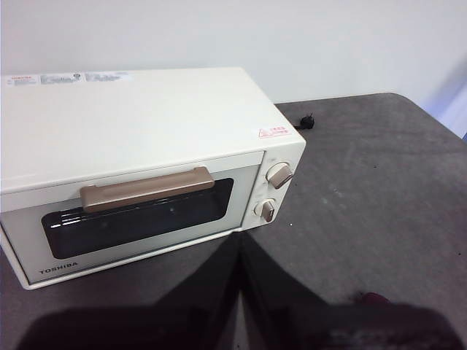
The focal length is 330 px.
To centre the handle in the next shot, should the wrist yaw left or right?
left
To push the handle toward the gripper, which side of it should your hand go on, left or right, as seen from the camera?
left
